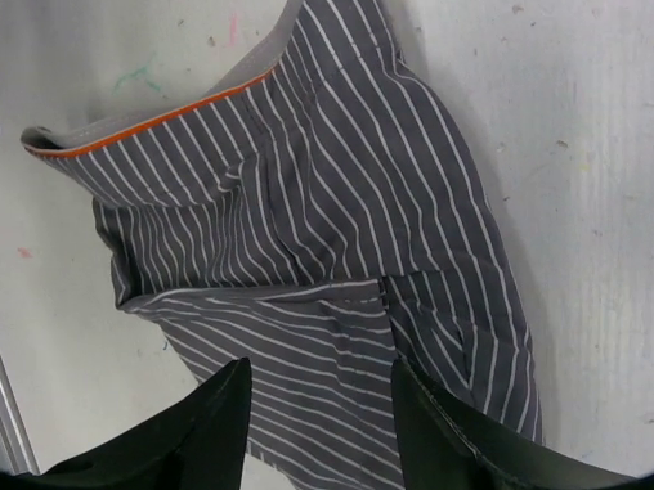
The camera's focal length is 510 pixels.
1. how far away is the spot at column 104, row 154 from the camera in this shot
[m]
That's 0.188 m.
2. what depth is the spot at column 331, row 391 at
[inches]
Its depth is about 7.6 in.
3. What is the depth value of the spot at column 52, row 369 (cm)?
I'd estimate 28.4 cm.
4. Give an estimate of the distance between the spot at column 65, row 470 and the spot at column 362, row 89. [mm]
They're about 134 mm apart.
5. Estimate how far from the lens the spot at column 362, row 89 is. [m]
It's 0.165 m away.
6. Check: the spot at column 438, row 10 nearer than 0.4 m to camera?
yes
